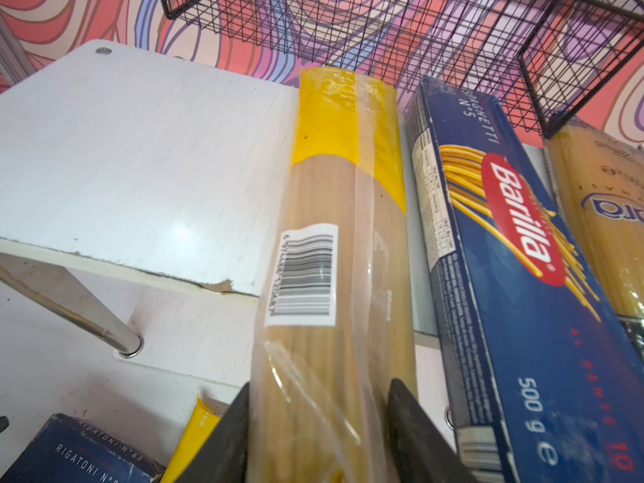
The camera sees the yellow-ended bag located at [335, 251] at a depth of 11.1 centimetres.
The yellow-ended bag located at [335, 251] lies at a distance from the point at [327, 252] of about 0.3 centimetres.
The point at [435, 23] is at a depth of 35.5 centimetres.
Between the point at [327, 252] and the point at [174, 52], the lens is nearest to the point at [327, 252].
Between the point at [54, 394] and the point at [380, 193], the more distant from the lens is the point at [54, 394].
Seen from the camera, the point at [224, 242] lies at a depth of 14.9 centimetres.
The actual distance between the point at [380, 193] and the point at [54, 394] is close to 52.0 centimetres.
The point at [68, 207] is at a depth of 14.6 centimetres.
